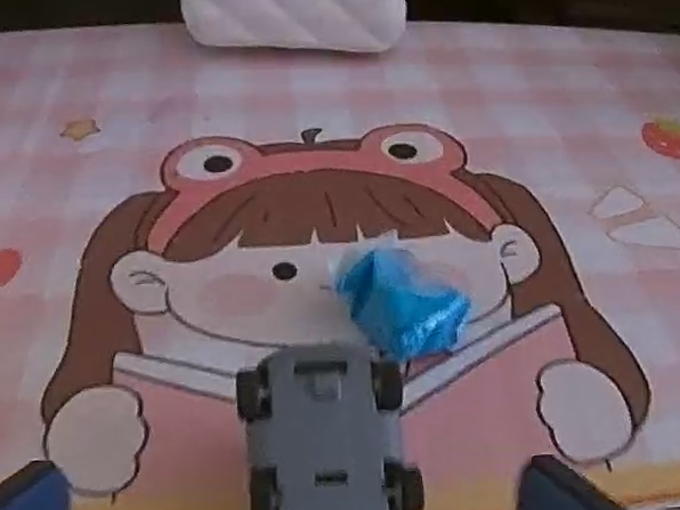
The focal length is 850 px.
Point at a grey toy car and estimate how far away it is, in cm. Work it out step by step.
Pixel: (336, 495)
Opposite edges: (250, 465), (400, 446)
Span in the image = sqrt((400 - 250)**2 + (465 - 446)**2) = 151 px
Real span ~ 3.8 cm
Depth = focal length * real span / span in the image = 850 * 3.8 / 151 = 21.4 cm
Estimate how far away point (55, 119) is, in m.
0.43
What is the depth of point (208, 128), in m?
0.42
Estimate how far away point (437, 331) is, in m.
0.28
